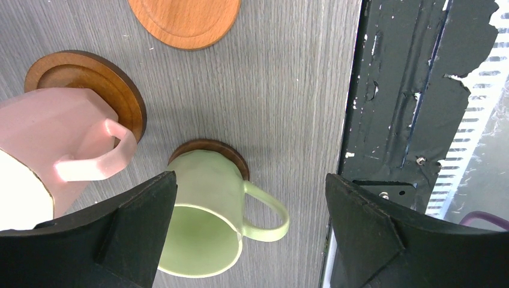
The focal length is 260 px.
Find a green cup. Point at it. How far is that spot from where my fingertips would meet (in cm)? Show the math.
Where the fingertips would meet: at (250, 176), depth ≈ 14.9 cm
Green cup: at (204, 222), depth ≈ 27.4 cm
Forward = object depth - fingertip depth = 27.4 - 14.9 = 12.5 cm
Right of the fingertips ≈ -5.0 cm
Down from the fingertips ≈ 6.3 cm
Distance = √(forward² + right² + down²) = √(12.5² + (-5.0)² + 6.3²) = 14.9 cm
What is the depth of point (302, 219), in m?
0.320
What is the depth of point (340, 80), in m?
0.232
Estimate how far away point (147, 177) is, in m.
0.297
